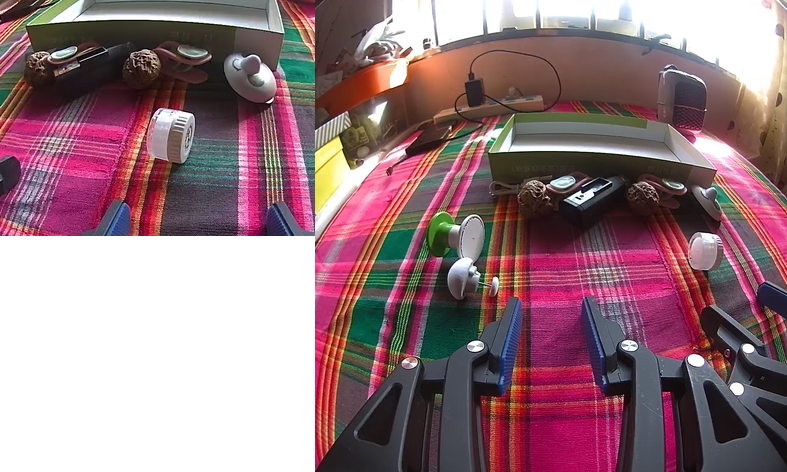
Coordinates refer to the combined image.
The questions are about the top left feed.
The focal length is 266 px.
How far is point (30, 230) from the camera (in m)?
0.114
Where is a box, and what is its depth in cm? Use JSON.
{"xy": [254, 34], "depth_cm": 18.7}
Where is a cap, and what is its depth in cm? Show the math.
Location: (171, 135)
Edges: (164, 160), (176, 110)
Apparent size = √((176 − 164)² + (160 − 110)²) = 51 px
True size ≈ 2.6 cm
Depth = focal length × true size / apparent size = 266 × 2.6 / 51 = 13.6 cm
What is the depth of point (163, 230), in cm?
12.0
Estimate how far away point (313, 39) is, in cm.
25.5
